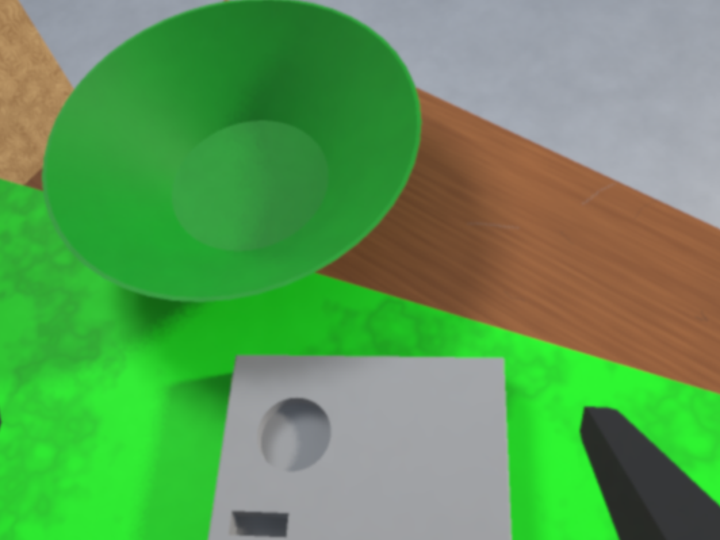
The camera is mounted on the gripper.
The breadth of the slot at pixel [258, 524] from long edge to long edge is 0.008 m.
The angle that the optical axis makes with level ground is 60°.
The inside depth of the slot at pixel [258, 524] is 0.009 m.
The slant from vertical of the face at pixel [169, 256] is 49°.
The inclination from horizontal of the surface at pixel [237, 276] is 42°.
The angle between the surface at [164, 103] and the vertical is 49°.
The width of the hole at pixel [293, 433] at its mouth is 0.025 m.
